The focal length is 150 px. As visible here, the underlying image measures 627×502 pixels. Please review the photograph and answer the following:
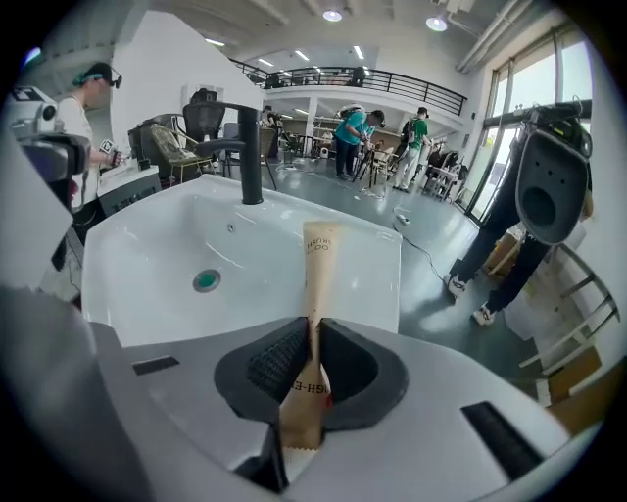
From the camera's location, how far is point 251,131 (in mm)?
204

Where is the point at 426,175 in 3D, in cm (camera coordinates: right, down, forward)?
(294.9, -188.7, 321.2)

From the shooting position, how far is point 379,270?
0.180 metres

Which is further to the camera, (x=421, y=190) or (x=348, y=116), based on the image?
(x=421, y=190)

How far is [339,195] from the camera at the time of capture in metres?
1.908

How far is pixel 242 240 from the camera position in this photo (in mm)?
258

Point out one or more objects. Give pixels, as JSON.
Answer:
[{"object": "long tan paper packet", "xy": [315, 295]}]

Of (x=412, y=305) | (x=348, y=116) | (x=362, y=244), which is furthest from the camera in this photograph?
(x=348, y=116)

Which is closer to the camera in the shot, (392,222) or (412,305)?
(412,305)

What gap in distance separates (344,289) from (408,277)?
0.954 meters

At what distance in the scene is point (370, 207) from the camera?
1.750 metres

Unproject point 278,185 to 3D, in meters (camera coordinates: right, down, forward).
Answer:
(-0.520, -0.845, 1.945)

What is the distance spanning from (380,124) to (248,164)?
9.274 feet

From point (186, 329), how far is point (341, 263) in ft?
0.878

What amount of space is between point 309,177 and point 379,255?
252.5 centimetres

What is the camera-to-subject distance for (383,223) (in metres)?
1.463

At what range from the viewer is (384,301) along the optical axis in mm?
146

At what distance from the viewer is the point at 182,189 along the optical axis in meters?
0.317
